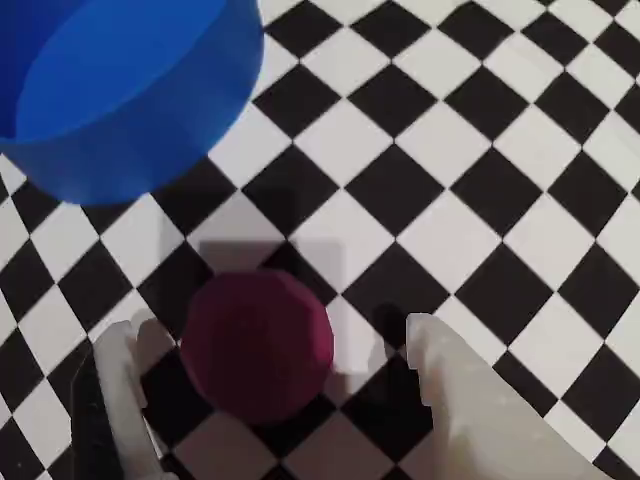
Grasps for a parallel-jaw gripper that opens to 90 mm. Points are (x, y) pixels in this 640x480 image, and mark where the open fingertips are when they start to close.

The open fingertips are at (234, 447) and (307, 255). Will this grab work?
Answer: Yes

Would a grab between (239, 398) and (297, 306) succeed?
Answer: No

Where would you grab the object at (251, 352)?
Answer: [[209, 446], [330, 255]]

